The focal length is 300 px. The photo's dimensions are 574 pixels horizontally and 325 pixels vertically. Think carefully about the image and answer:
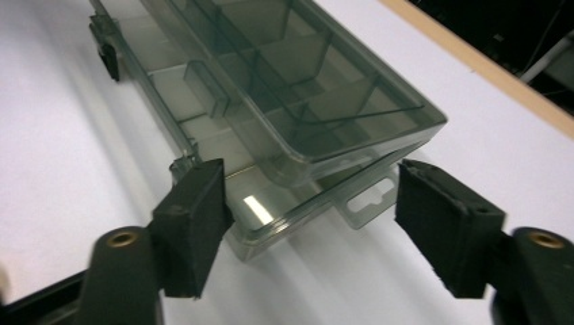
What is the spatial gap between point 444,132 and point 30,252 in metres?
0.269

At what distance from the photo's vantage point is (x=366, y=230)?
6.60 inches

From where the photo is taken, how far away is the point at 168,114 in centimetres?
13.6

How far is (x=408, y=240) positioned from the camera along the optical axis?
17.0 cm

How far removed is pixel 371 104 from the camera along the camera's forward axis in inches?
7.69

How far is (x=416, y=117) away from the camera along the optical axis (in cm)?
17.6

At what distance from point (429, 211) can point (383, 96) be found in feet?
0.402

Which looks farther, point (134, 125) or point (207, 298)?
point (134, 125)

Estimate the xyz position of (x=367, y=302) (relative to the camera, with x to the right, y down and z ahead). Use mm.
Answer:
(40, 69, 144)

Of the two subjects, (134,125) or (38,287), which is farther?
(134,125)

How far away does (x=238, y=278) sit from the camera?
0.138m

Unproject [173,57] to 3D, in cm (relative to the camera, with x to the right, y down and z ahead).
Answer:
(-7.8, -7.2, 20.2)

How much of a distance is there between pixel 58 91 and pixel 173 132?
10.0cm

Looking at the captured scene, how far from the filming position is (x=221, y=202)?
0.089 m

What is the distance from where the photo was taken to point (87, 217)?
0.139m

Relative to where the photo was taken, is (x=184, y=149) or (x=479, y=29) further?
(x=479, y=29)

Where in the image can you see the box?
(291,102)

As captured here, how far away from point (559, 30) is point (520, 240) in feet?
5.691
